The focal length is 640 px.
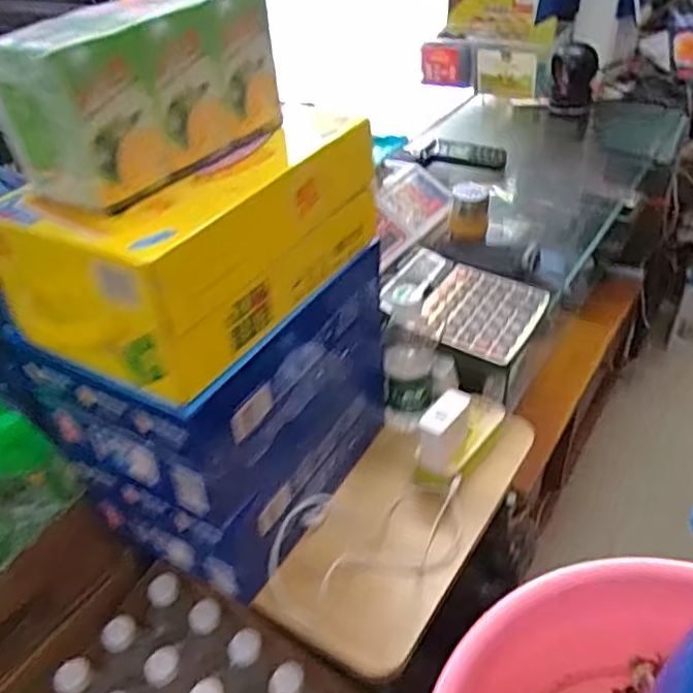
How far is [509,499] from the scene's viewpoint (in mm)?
1021

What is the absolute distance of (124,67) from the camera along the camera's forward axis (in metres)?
0.405

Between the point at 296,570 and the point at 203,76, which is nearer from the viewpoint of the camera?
the point at 203,76

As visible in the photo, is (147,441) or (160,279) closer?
(160,279)

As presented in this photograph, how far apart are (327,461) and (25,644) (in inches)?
14.52

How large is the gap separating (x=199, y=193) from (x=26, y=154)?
0.119 meters

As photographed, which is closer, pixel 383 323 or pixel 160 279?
pixel 160 279

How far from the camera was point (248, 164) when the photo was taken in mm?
492

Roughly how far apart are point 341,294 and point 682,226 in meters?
1.693

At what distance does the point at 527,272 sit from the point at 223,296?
512 mm

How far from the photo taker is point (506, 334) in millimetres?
763

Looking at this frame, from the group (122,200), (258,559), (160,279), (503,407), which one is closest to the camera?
(160,279)

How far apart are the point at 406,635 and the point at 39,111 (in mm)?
508

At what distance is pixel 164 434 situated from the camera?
0.486m

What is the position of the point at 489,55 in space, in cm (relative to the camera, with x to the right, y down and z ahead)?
(30.7, -62.7, 141.7)

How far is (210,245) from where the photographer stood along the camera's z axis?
16.64 inches

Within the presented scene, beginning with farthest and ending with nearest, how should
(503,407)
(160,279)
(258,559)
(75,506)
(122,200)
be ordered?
(503,407)
(75,506)
(258,559)
(122,200)
(160,279)

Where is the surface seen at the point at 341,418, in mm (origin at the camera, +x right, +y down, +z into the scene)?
(-6, 76, 666)

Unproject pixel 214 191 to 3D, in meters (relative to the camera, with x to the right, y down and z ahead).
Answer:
(-0.096, -0.111, 0.465)

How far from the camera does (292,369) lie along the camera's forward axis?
21.71 inches

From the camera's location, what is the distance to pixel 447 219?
93.0 cm

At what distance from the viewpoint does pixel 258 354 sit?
1.655 feet

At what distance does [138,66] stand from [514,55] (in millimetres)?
1159
